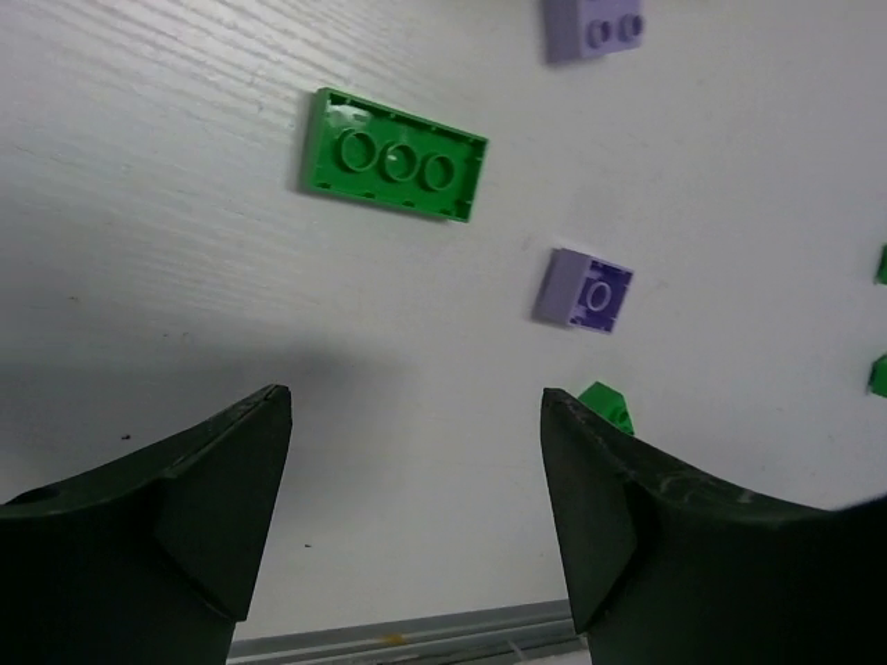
- Trimming the picture strip by strip from its top, does the long green lego near (374, 153) survive longer than the small green lego near (607, 402)?
= no
- If this photo were rotated 180 degrees, would the purple lego near (584, 28) end up to the right or left of the long green lego near (374, 153)?
= left
- Would rotating the camera to the left push the small green lego near (607, 402) further from the centre of view?
= yes
- If the small green lego near (607, 402) were stacked directly on top of the long green lego near (374, 153), which way would the small green lego near (607, 402) have to shift sideways in the image: left or right?
= left
- In a depth map where nearer surfaces are rendered brighter, which of the small green lego near (607, 402) or the long green lego near (374, 153) would appear darker?
= the small green lego
